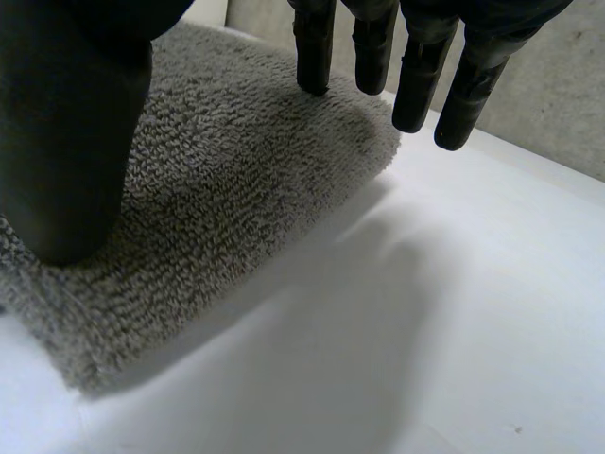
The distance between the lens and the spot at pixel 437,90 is sixty centimetres.
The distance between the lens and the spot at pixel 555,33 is forty-nine centimetres.
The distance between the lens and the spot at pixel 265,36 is eighty-one centimetres.
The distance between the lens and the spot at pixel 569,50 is forty-nine centimetres.
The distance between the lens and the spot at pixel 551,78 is fifty centimetres.
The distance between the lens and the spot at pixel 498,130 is fifty-six centimetres.
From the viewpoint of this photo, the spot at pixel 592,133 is forty-nine centimetres away.
